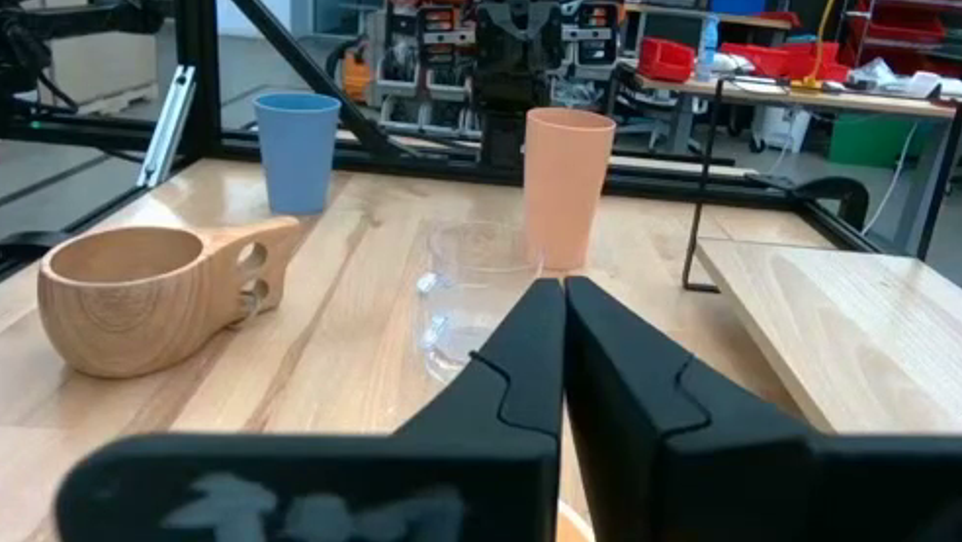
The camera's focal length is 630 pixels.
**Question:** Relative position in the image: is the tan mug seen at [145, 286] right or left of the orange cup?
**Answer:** left

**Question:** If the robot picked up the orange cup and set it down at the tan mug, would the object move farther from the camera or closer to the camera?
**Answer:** closer

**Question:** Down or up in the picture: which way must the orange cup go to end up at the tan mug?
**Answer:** down

